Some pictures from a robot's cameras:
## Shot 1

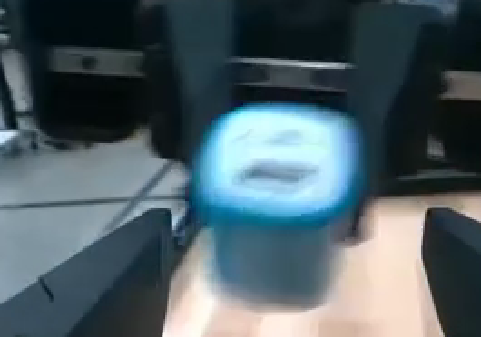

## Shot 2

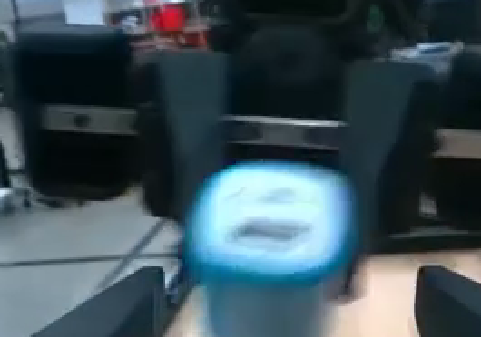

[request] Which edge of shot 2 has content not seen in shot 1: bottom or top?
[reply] Top
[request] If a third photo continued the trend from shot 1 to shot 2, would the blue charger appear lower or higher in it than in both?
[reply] Lower
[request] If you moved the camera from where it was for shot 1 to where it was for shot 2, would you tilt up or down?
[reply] Up
